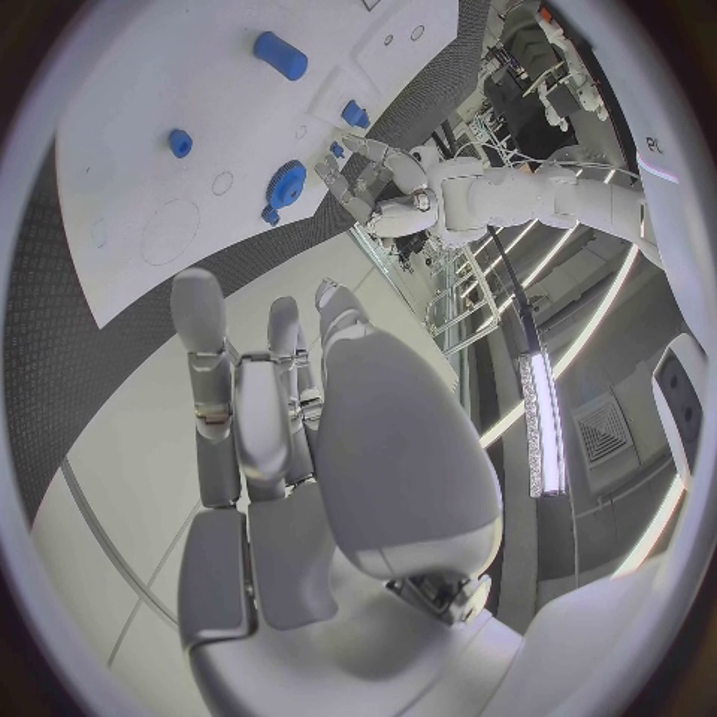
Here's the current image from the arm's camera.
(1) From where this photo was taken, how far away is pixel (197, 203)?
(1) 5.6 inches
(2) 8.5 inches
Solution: (1) 5.6 inches
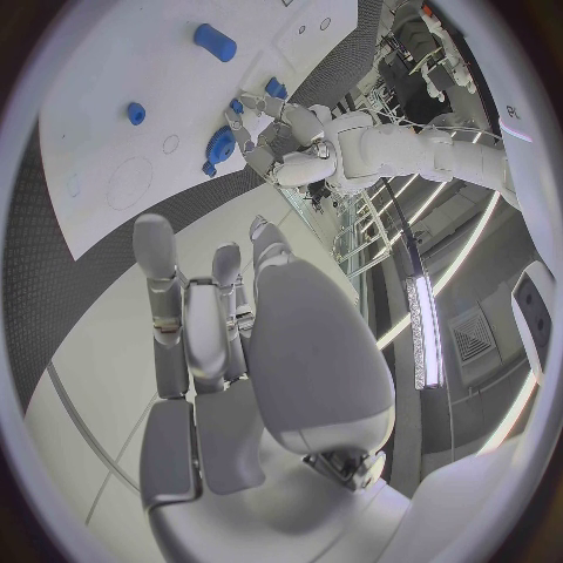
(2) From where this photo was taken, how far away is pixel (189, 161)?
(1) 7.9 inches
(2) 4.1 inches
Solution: (1) 7.9 inches
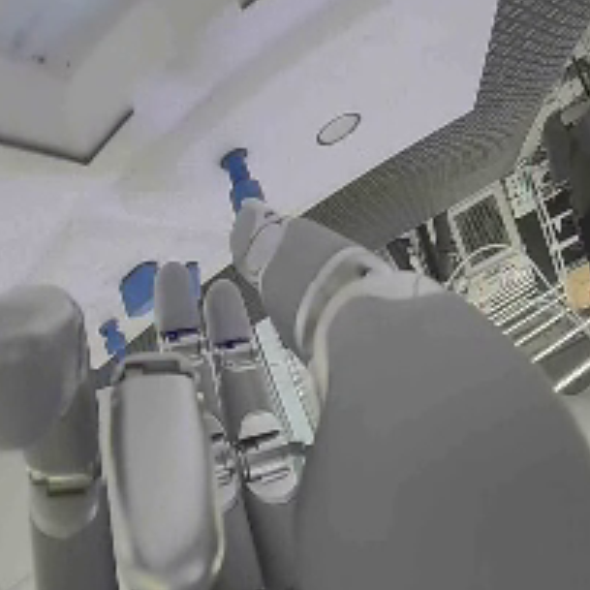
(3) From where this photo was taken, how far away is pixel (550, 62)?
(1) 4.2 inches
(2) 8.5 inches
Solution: (2) 8.5 inches
